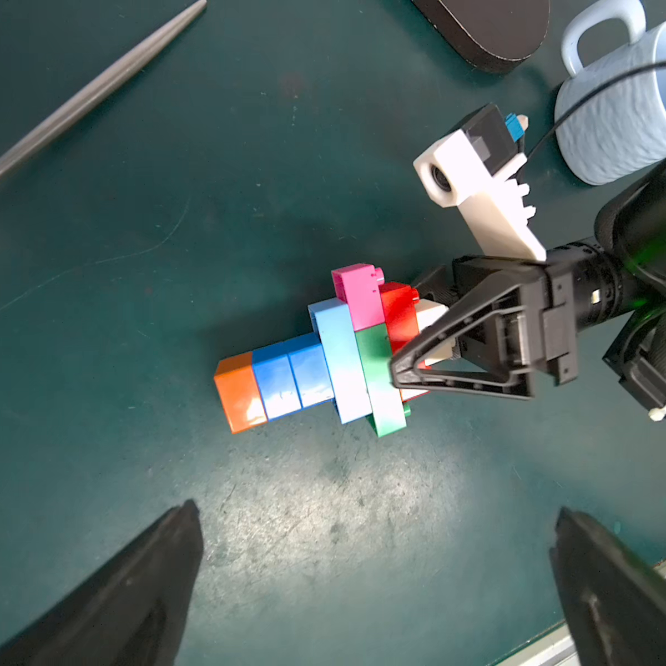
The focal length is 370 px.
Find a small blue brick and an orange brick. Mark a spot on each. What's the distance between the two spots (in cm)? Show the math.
Small blue brick: pixel (330, 313), depth ≈ 20.4 cm
Orange brick: pixel (234, 376), depth ≈ 19.2 cm
Offset in the image plane ≈ 5.7 cm
Depth offset = 20.4 - 19.2 = 1.2 cm
Distance = √(offset in the image plane² + depth offset²) = √(5.7² + 1.2²) = 5.8 cm
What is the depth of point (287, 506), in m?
0.24
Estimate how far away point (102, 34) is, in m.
0.20
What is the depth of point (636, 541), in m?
0.38
